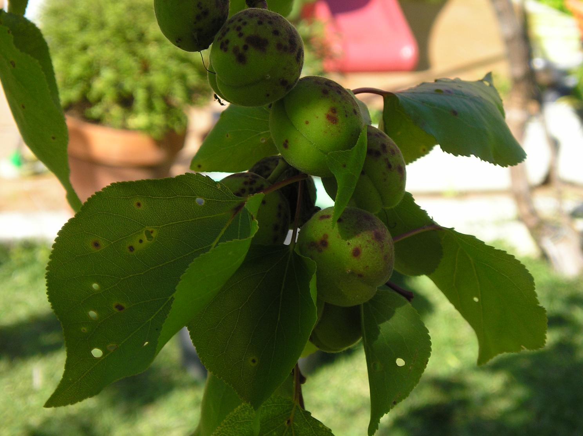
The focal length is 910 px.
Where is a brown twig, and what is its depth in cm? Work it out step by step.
Location: (284, 183)
Edge pixels: (260, 192), (306, 174)
Size in pixels = sqrt((306 - 260)^2 + (192 - 174)^2) = 49 px
True size ≈ 1.9 cm
Distance from the camera = focal length * true size / size in pixels = 910 * 1.9 / 49 = 35.3 cm
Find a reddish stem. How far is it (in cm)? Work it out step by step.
Location: (417, 232)
Edge pixels: (393, 239), (440, 225)
Size in pixels = sqrt((440 - 393)^2 + (239 - 225)^2) = 49 px
True size ≈ 2.1 cm
Distance from the camera = focal length * true size / size in pixels = 910 * 2.1 / 49 = 39.0 cm
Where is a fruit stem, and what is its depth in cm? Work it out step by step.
Location: (297, 214)
Edge pixels: (291, 250), (302, 180)
Size in pixels = sqrt((302 - 291)^2 + (250 - 180)^2) = 71 px
True size ≈ 2.9 cm
Distance from the camera = focal length * true size / size in pixels = 910 * 2.9 / 71 = 37.2 cm
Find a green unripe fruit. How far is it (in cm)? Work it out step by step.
Location: (315, 123)
Edge pixels: (289, 163), (339, 85)
Size in pixels = sqrt((339 - 289)^2 + (163 - 85)^2) = 93 px
True size ≈ 3.5 cm
Distance from the camera = focal length * true size / size in pixels = 910 * 3.5 / 93 = 34.2 cm
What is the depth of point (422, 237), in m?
0.389
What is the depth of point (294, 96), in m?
0.350
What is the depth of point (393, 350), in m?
0.360
